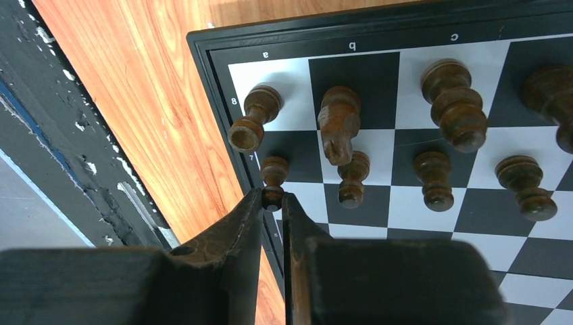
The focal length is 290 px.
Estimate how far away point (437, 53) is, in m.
0.107
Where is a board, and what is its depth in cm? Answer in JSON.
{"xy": [299, 57], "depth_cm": 11.9}
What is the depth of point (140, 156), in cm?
21.6
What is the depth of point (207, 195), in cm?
22.8
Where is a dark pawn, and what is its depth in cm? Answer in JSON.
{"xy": [518, 170], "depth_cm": 12.4}
